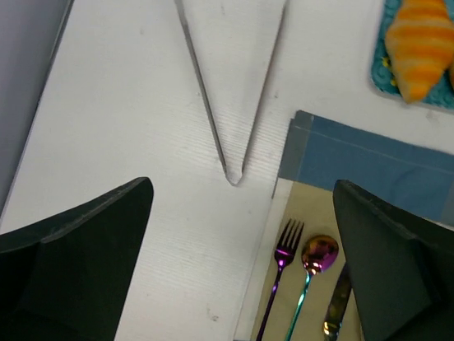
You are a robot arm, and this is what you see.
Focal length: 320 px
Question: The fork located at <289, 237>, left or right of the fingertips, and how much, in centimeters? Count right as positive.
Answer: 4.6

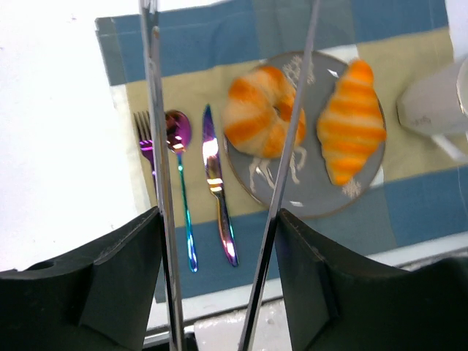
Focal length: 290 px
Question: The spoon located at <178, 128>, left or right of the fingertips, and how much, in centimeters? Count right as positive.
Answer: -6.0

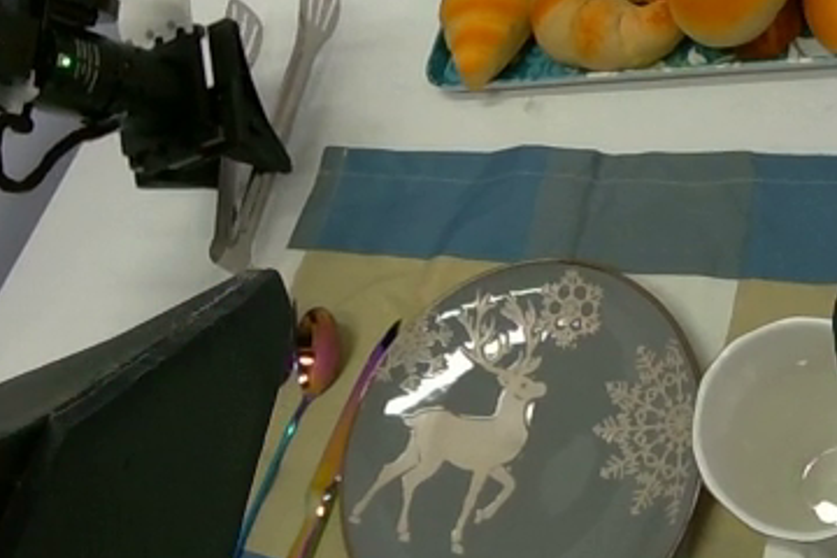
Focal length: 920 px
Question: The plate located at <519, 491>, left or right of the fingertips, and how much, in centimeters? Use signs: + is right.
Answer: -1.9

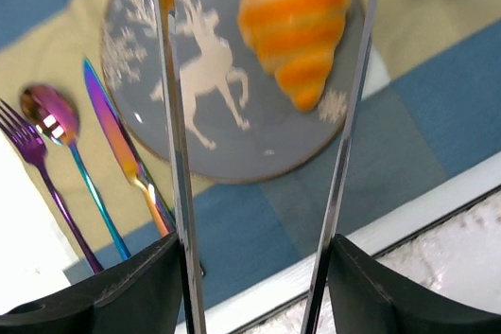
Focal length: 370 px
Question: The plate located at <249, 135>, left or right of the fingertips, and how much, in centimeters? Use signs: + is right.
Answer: -1.4

